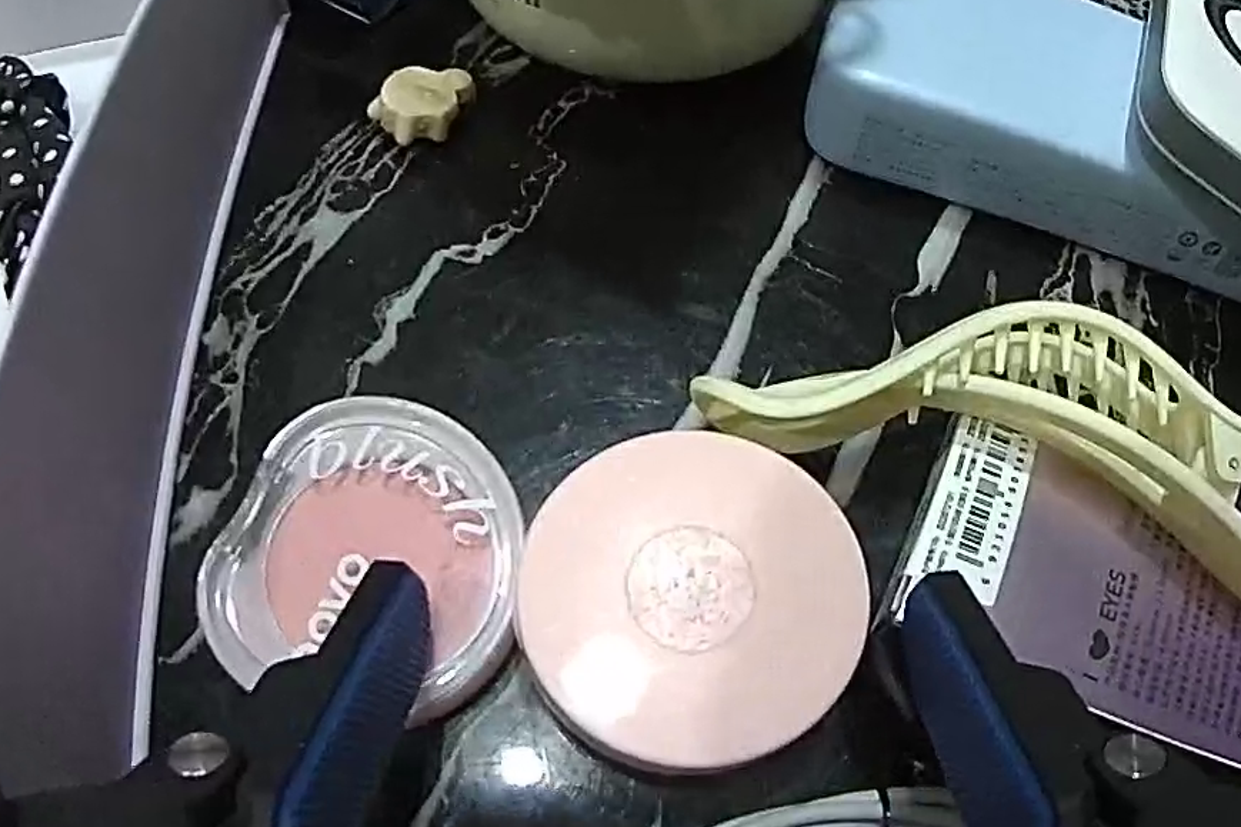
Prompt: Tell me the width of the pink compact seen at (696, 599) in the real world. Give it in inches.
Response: Around 1.9 inches.

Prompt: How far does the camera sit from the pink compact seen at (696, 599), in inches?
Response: Around 4.6 inches.

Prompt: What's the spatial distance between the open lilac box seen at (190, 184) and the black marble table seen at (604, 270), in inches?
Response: Around 3.4 inches.

